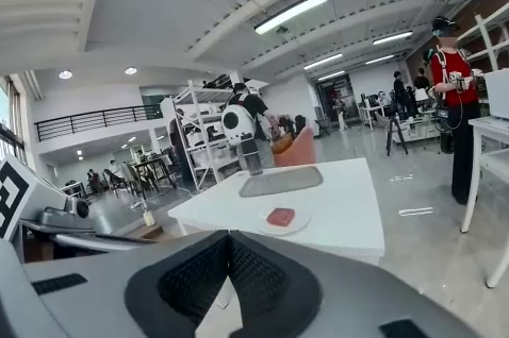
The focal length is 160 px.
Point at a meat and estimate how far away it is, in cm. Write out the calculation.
Position in the image: (280, 217)
Edges: (266, 217), (293, 217)
Span in the image = 293 - 266 = 27 px
Real span ≈ 7.4 cm
Distance = focal length · real span / span in the image = 160 · 7.4 / 27 = 43.9 cm
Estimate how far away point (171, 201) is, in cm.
263.1
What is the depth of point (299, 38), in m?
3.240
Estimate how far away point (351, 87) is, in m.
4.158
